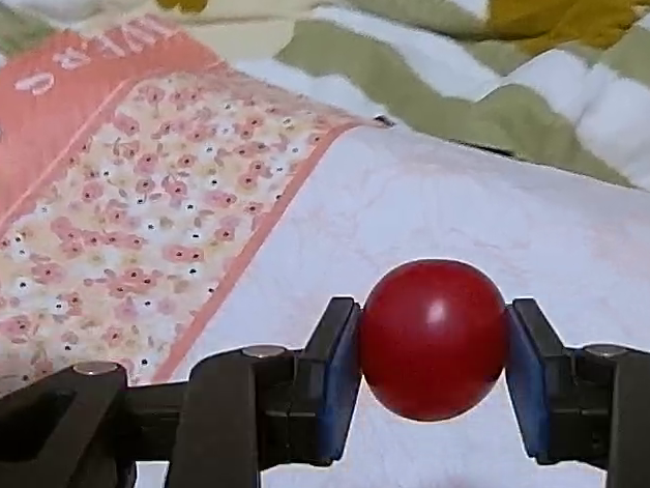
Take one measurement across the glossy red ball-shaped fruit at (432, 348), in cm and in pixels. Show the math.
Actual span ≈ 2.9 cm
Edges: (432, 260), (432, 421)
Span in pixels = 421 - 260 = 161 px
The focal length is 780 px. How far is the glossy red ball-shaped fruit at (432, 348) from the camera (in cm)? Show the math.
Distance from the camera = focal length * actual span / span in pixels = 780 * 2.9 / 161 = 14.0 cm
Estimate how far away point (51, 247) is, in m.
0.30
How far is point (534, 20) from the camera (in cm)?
71.4
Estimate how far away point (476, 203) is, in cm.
32.7
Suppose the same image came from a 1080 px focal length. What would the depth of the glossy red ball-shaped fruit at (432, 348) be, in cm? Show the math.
Distance from the camera = focal length * actual span / span in pixels = 1080 * 2.9 / 161 = 19.5 cm
